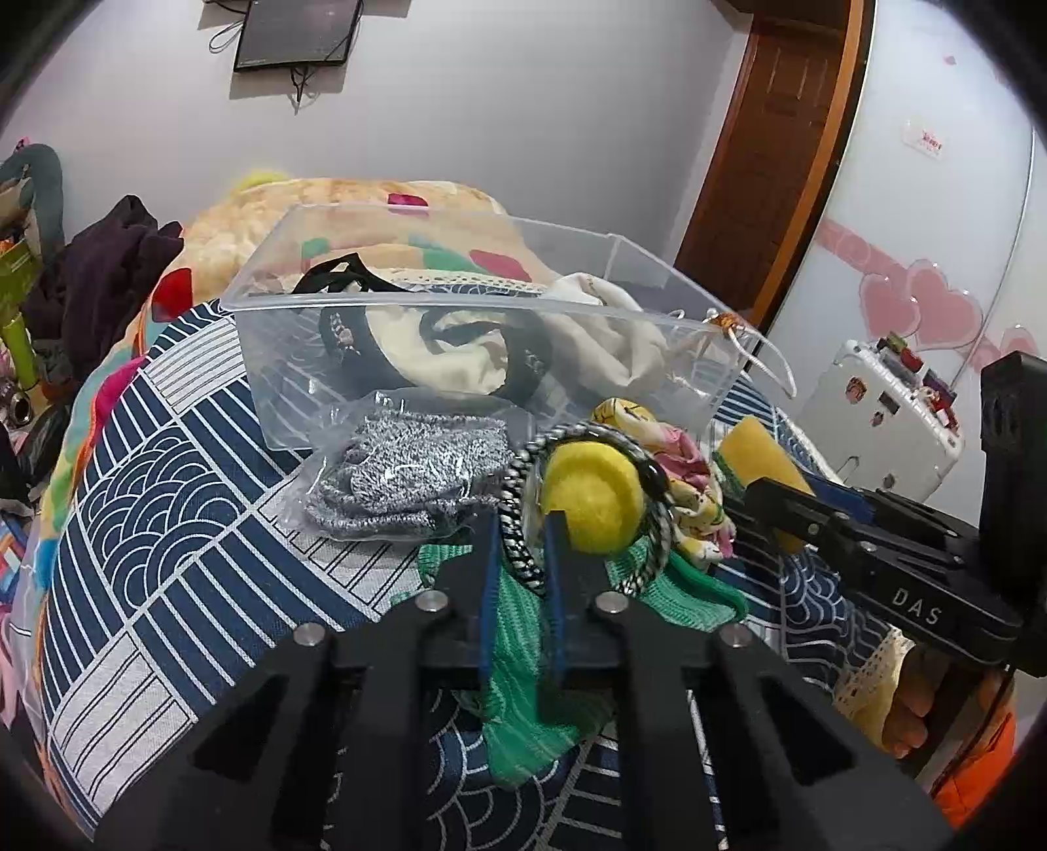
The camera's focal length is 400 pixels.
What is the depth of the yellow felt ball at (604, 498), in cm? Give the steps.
Real span: about 3.4 cm
Opposite edges: (542, 492), (644, 502)
Span in pixels = sqrt((644 - 542)^2 + (502 - 492)^2) = 102 px
Distance from the camera = focal length * real span / span in pixels = 400 * 3.4 / 102 = 13.3 cm
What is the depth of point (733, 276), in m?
1.811
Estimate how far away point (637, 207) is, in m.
1.852
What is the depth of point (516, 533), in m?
0.120
